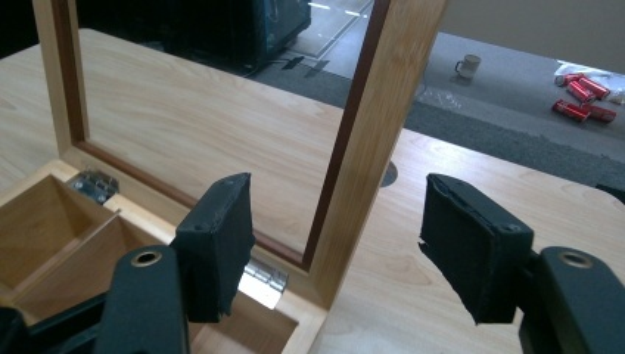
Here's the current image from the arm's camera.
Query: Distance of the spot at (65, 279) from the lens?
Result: That's 7.5 inches.
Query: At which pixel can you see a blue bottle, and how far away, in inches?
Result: There isn't a blue bottle in this view.
